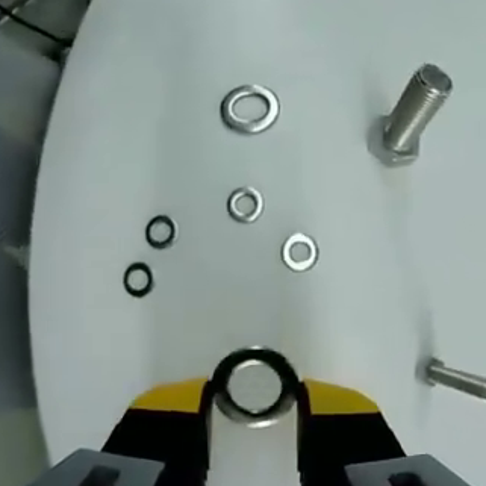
- depth of the washer at x=250, y=91: 0.188 m.
- the washer at x=250, y=91 span across: 0.035 m.
